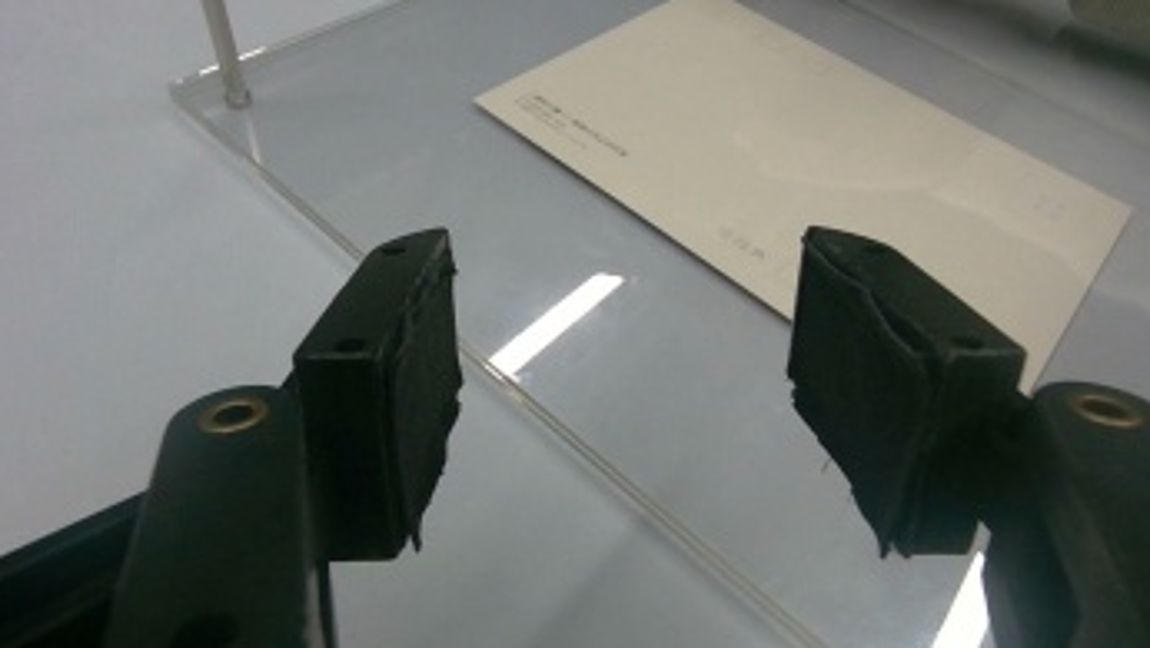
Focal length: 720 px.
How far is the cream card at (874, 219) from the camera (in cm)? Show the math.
Physical span ≈ 18.7 cm
Opposite edges: (562, 56), (1066, 319)
Apparent span = sqrt((1066 - 562)^2 + (319 - 56)^2) = 568 px
Distance = focal length * physical span / apparent span = 720 * 18.7 / 568 = 23.7 cm
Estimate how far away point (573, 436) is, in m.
0.166
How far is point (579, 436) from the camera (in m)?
0.167
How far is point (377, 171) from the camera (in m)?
0.216
